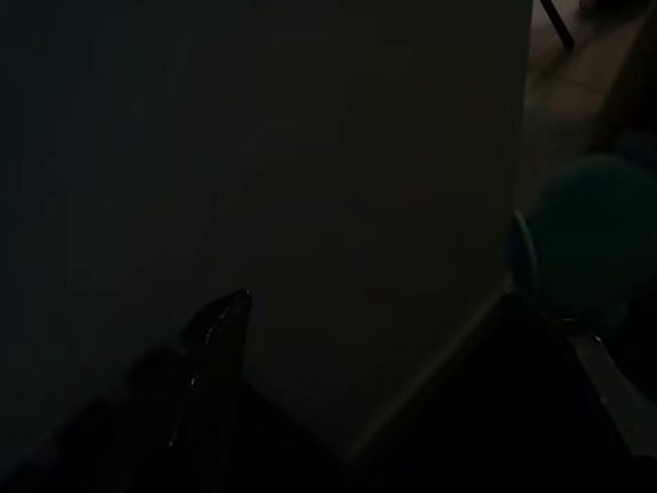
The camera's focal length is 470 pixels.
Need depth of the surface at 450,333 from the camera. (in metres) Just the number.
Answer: 0.812
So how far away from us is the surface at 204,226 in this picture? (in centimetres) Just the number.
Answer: 32.2
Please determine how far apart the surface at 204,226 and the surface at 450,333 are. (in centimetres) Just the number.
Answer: 59.5
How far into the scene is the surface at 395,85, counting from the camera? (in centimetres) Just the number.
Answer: 37.8
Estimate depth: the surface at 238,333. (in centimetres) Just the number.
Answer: 10.4
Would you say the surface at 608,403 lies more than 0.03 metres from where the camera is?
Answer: Yes
